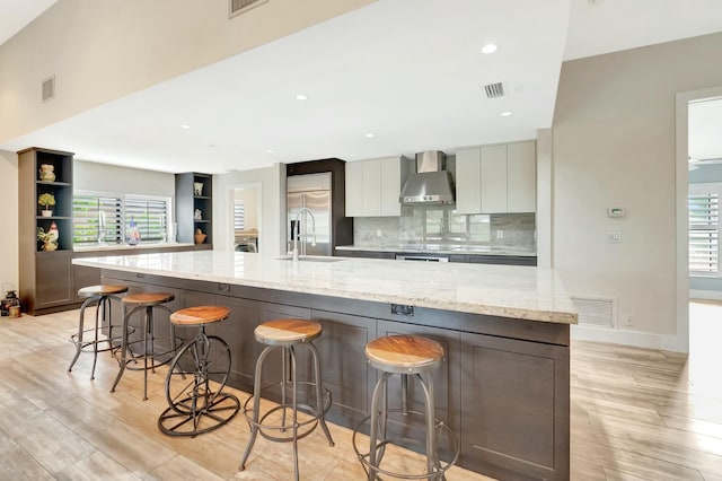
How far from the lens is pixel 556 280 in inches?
76.1

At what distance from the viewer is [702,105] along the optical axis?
3500 millimetres

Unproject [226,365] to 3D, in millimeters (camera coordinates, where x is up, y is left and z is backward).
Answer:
(-947, 1024, -2521)

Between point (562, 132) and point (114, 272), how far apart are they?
5044mm

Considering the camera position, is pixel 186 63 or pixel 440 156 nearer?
pixel 186 63

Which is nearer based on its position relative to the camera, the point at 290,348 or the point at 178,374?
the point at 290,348

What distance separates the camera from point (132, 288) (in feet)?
10.4

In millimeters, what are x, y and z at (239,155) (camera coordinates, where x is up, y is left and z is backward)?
(1306, 1860, -5090)

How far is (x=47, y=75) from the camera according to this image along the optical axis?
3797 mm

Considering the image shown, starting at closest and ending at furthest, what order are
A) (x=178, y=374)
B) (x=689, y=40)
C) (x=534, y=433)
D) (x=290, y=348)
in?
(x=534, y=433)
(x=290, y=348)
(x=178, y=374)
(x=689, y=40)

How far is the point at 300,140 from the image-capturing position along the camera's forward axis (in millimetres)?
4219

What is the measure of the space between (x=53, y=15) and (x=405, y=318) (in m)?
5.21

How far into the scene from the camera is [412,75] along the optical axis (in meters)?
2.40

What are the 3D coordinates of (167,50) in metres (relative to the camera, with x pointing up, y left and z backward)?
(1.47, 1.50, -2.57)

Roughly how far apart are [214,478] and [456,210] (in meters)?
4.16

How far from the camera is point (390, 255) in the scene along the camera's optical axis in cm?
472

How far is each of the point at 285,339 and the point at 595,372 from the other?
271 centimetres

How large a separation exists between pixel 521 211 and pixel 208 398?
395cm

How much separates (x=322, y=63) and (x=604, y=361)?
349 cm

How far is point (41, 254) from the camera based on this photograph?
4645 millimetres

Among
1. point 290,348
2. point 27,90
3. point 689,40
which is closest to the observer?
point 290,348

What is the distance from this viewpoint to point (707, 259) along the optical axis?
6105 millimetres

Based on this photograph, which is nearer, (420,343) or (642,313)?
(420,343)
